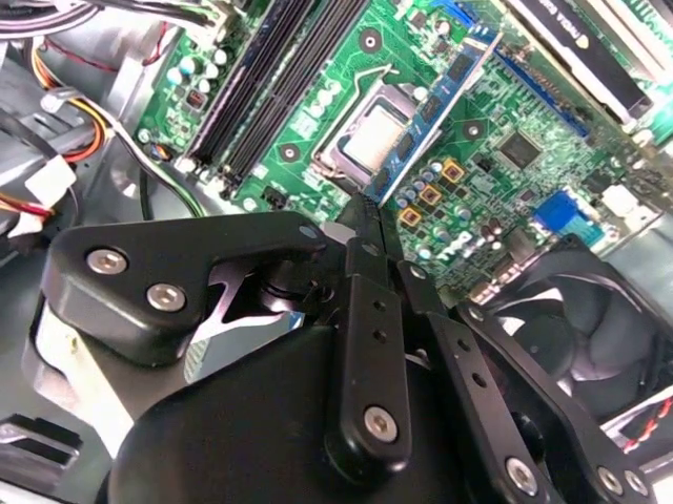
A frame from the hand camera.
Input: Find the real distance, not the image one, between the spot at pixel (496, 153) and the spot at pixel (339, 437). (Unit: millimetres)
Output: 218 millimetres.
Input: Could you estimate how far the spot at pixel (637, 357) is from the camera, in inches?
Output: 6 inches.
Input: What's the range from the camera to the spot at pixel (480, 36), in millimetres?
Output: 175 millimetres.
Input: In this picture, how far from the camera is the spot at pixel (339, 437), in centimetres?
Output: 6 centimetres.
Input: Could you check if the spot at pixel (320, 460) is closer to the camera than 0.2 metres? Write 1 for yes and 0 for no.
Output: 1
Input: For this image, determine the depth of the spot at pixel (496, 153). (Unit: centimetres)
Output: 24 centimetres.
